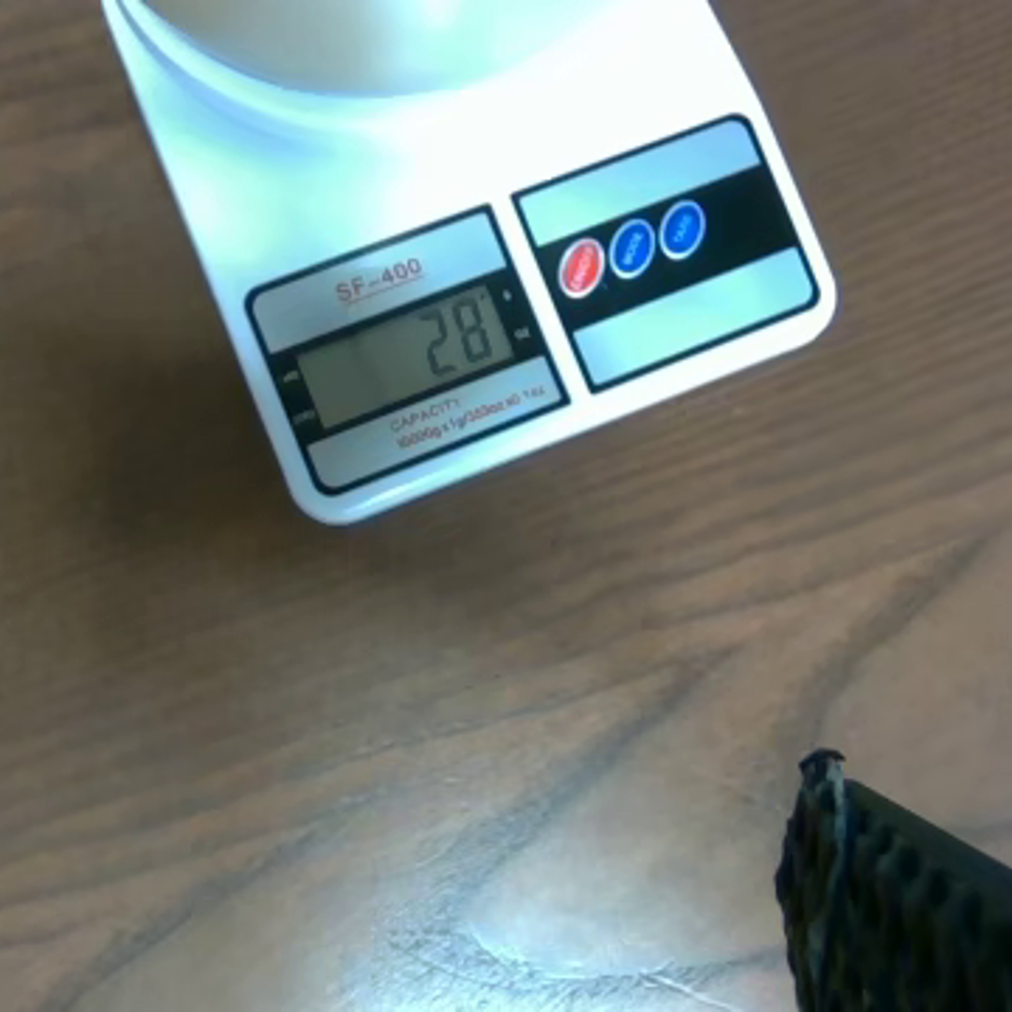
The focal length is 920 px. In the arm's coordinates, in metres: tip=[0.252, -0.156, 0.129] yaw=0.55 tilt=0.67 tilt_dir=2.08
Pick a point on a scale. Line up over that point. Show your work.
Scale: pixel (513, 251)
Going straight down, the gripper lands at: (354, 756)
Offset right in the picture ≈ 0.039 m
Offset up in the picture ≈ 0.125 m
Picture right, in the arm's axes = (cos(yaw), sin(yaw)) = (cos(0.55), sin(0.55)) = (0.853, 0.523)
Picture up, in the arm's axes = (-sin(yaw), cos(yaw)) = (-0.523, 0.853)
Move = offset right * picture right + offset up * picture up = 0.039 * (0.853, 0.523) + 0.125 * (-0.523, 0.853) = (-0.032, 0.127) m
Target = tip + move = (0.252, -0.156) + (-0.032, 0.127) = (0.220, -0.029) m
Distance to move = sqrt((-0.032)^2 + 0.127^2) = 0.131 m
Already lined up (within 0.02 m)? 0.131 >= 0.02, so no
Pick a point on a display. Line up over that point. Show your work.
Display: pixel (431, 347)
Going straight down, the gripper lands at: (354, 756)
Offset right in the picture ≈ 0.018 m
Offset up in the picture ≈ 0.099 m
Picture right, in the arm's axes = (cos(yaw), sin(yaw)) = (cos(0.55), sin(0.55)) = (0.853, 0.523)
Picture up, in the arm's axes = (-sin(yaw), cos(yaw)) = (-0.523, 0.853)
Move = offset right * picture right + offset up * picture up = 0.018 * (0.853, 0.523) + 0.099 * (-0.523, 0.853) = (-0.036, 0.094) m
Target = tip + move = (0.252, -0.156) + (-0.036, 0.094) = (0.216, -0.062) m
Distance to move = sqrt((-0.036)^2 + 0.094^2) = 0.101 m
Already lined up (within 0.02 m)? 0.101 >= 0.02, so no
